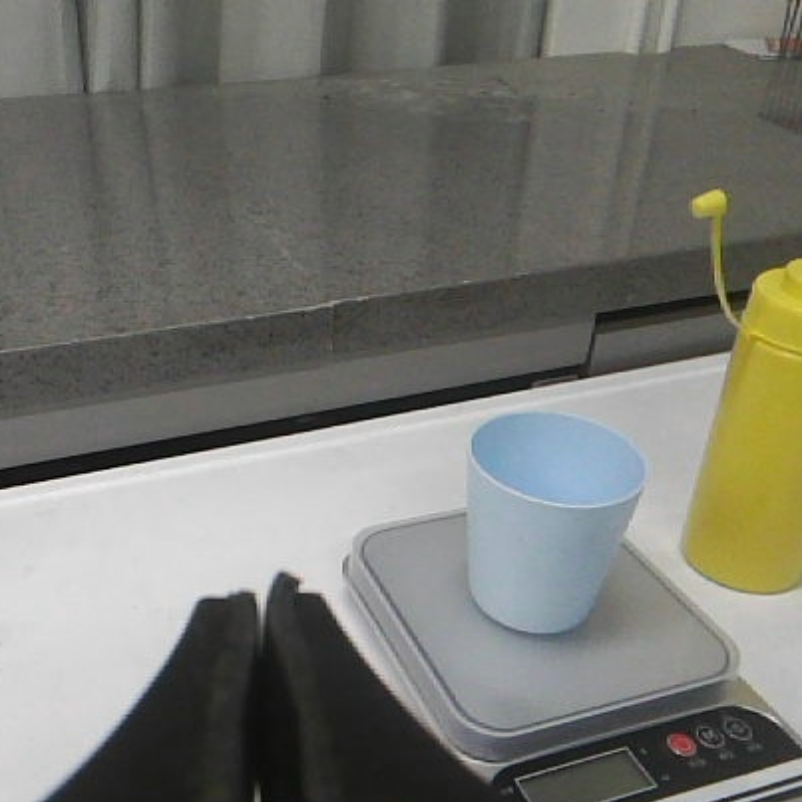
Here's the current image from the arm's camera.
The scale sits 17 in from the camera.
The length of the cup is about 4 in.
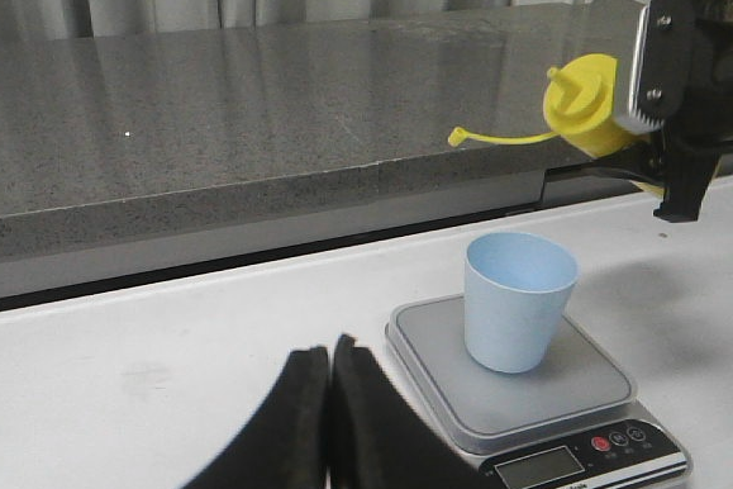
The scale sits 17 in from the camera.
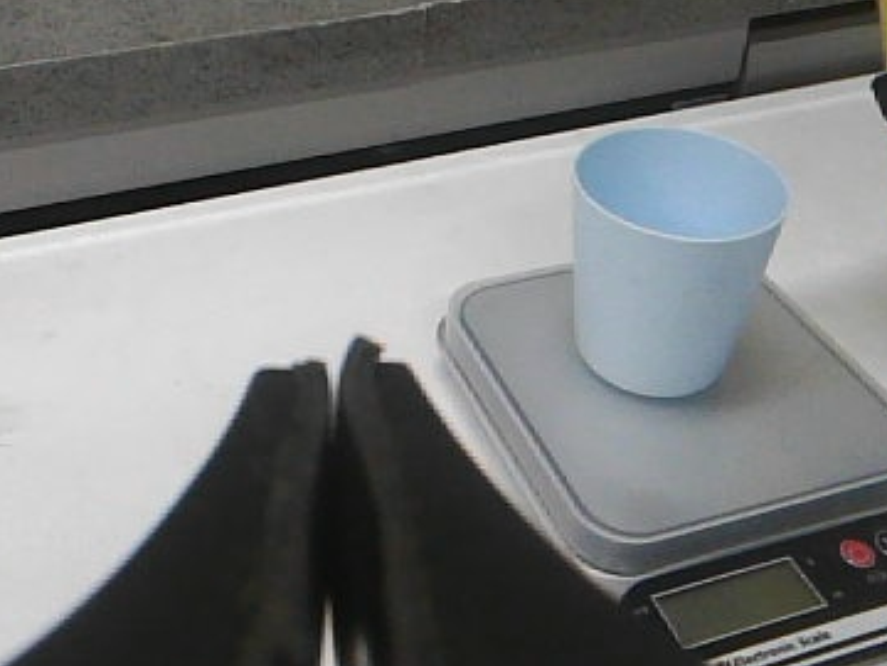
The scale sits 16 in from the camera.
